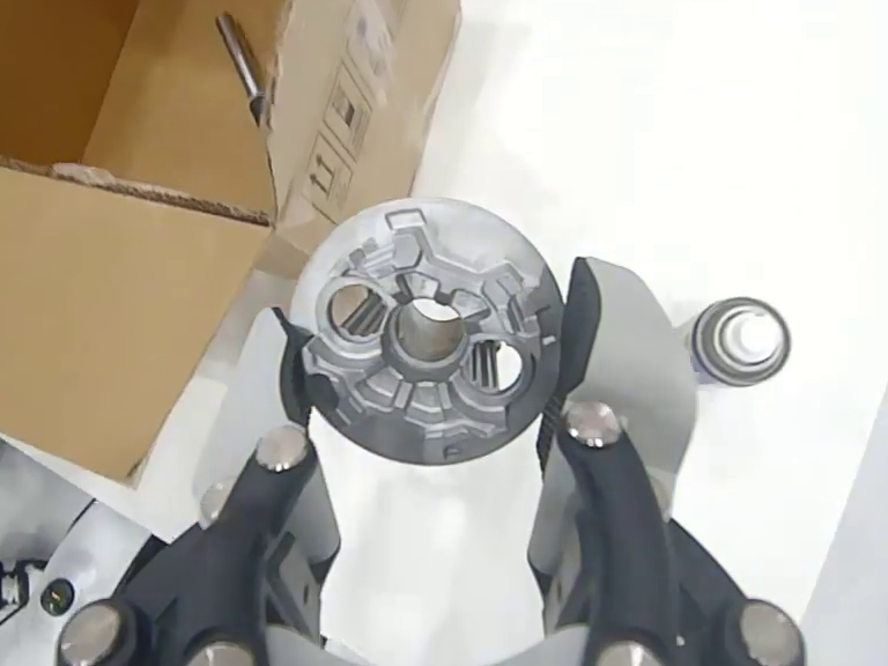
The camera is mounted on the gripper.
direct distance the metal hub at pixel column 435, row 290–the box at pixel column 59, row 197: 25.8 cm
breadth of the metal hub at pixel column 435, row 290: 5.3 cm
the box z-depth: 27.6 cm
